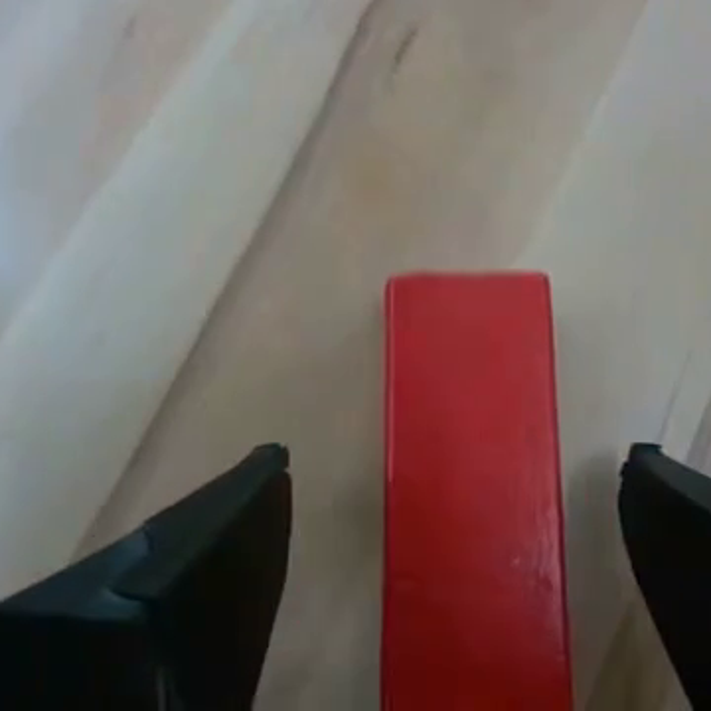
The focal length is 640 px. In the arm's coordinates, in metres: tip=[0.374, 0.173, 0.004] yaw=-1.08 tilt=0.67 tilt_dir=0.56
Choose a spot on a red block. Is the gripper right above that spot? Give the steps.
Red block: at (476, 632)
Spot straight below the gripper: (459, 473)
Gap right in the image ≈ 0.002 m
Gap up in the image ≈ -0.025 m
Image right, in the arm's axes = (cos(yaw), sin(yaw)) = (cos(-1.08), sin(-1.08)) = (0.471, -0.882)
Image up, in the arm's axes = (-sin(yaw), cos(yaw)) = (0.882, 0.471)
Move = gap right * image right + gap up * image up = 0.002 * (0.471, -0.882) + (-0.025) * (0.882, 0.471) = (-0.021, -0.014) m
Target = tip + move = (0.374, 0.173) + (-0.021, -0.014) = (0.353, 0.159) m
Distance to move = sqrt((-0.021)^2 + (-0.014)^2) = 0.025 m
Lined up (within 0.02 m)? 0.025 >= 0.02, so no
